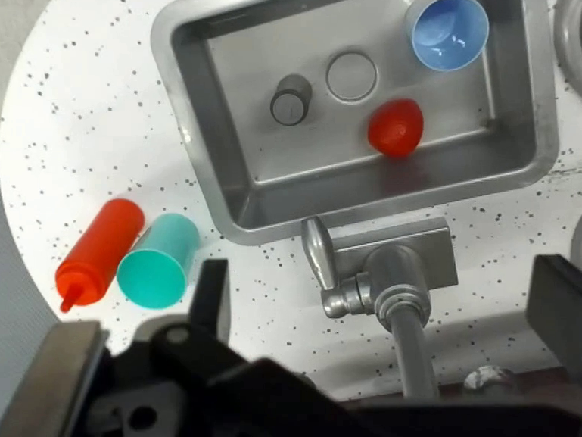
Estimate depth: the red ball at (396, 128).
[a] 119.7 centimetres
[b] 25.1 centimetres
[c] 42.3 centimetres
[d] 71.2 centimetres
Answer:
[c]
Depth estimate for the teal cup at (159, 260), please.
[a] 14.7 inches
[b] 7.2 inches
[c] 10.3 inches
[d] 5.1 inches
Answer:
[a]
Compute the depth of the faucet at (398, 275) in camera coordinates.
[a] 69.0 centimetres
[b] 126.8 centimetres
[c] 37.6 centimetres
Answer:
[c]
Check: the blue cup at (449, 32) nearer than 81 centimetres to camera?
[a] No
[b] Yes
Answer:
[b]
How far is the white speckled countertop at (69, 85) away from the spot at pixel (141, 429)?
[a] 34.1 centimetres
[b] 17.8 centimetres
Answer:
[a]
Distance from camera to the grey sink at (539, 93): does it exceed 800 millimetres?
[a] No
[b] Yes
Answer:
[a]
